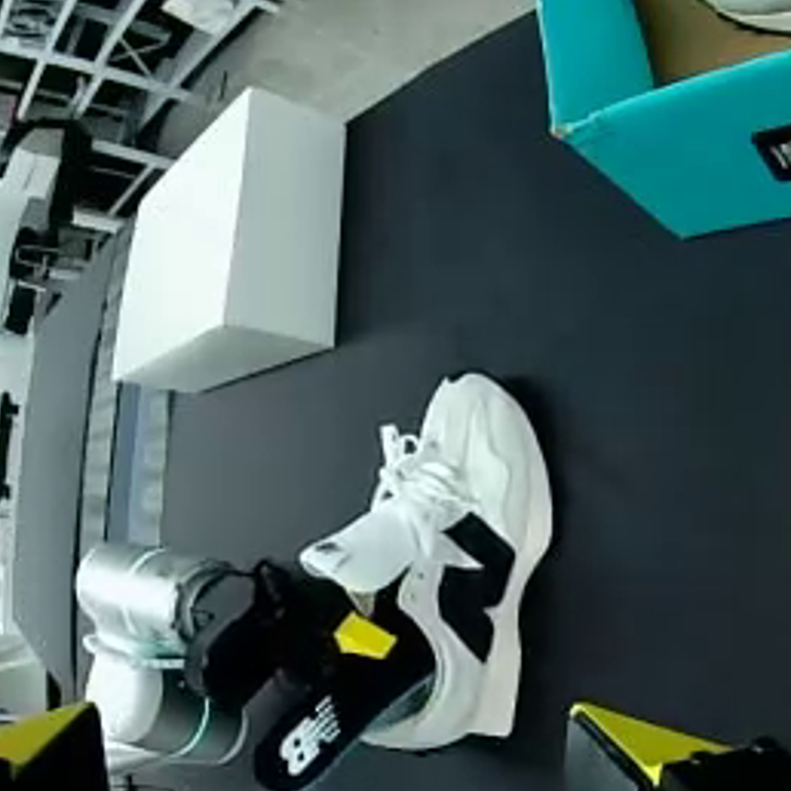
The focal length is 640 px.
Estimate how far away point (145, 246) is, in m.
0.87
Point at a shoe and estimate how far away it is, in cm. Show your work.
Position in the image: (458, 522)
Edge pixels: (323, 539), (524, 579)
Apparent size = √((524 - 323)² + (579 - 539)²) = 205 px
Physical size ≈ 15.0 cm
Distance = focal length × physical size / apparent size = 640 × 15.0 / 205 = 46.8 cm
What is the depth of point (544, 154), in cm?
48.5
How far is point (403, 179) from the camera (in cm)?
63.4
